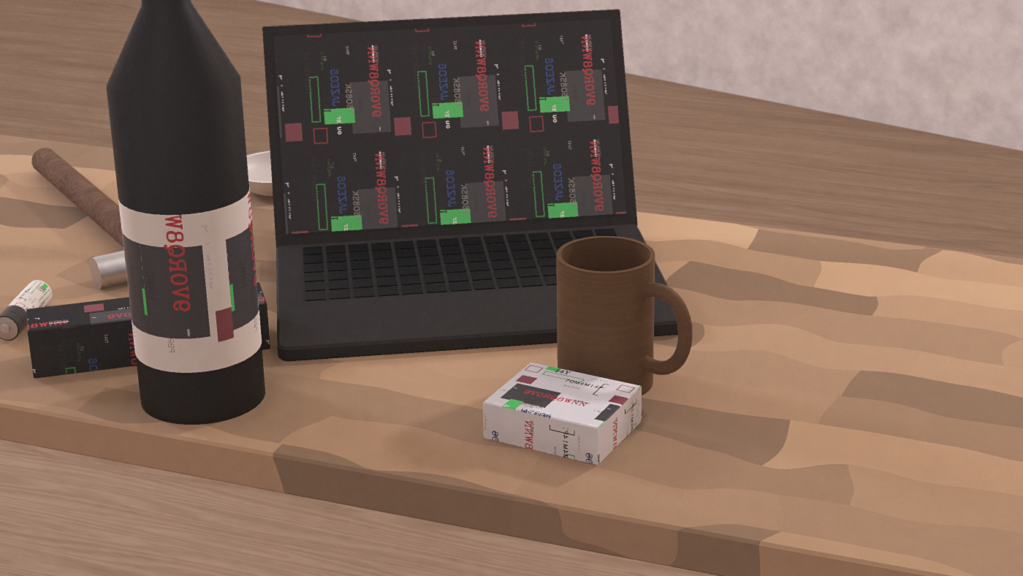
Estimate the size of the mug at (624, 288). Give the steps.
True size ≈ 10.4 cm
Edge pixels: (624, 237), (624, 381)
Size in pixels = 381 - 237 = 144 px
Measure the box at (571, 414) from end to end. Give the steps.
True size ≈ 10.0 cm
Edge pixels: (489, 397), (633, 428)
Size in pixels = √((633 - 489)² + (428 - 397)²) = 147 px
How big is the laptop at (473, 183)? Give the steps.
True size ≈ 30.7 cm
Edge pixels: (272, 194), (633, 176)
Size in pixels = √((633 - 272)² + (194 - 176)²) = 361 px
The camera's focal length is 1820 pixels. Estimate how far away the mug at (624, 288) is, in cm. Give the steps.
Depth = focal length × true size / size in pixels = 1820 × 10.4 / 144 = 131.4 cm
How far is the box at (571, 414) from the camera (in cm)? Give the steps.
Depth = focal length × true size / size in pixels = 1820 × 10.0 / 147 = 123.8 cm
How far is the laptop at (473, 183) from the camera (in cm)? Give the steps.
Depth = focal length × true size / size in pixels = 1820 × 30.7 / 361 = 154.8 cm
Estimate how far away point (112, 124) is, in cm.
119.8
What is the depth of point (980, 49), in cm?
407.1
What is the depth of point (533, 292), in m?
1.430
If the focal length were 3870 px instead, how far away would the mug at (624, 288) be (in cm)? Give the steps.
Depth = focal length × true size / size in pixels = 3870 × 10.4 / 144 = 279.5 cm
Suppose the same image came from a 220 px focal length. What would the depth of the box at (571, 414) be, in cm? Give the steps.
Depth = focal length × true size / size in pixels = 220 × 10.0 / 147 = 15.0 cm
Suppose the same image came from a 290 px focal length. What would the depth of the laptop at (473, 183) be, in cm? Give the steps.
Depth = focal length × true size / size in pixels = 290 × 30.7 / 361 = 24.7 cm
